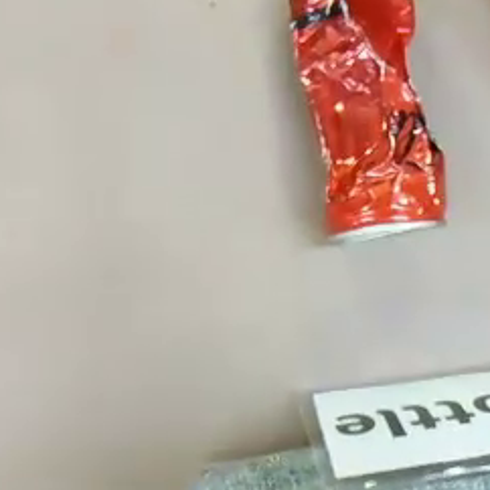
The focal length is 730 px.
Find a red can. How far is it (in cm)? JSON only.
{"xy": [369, 96], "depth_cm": 28.6}
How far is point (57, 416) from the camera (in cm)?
30.8
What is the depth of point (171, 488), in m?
0.317
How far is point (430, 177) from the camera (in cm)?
28.6
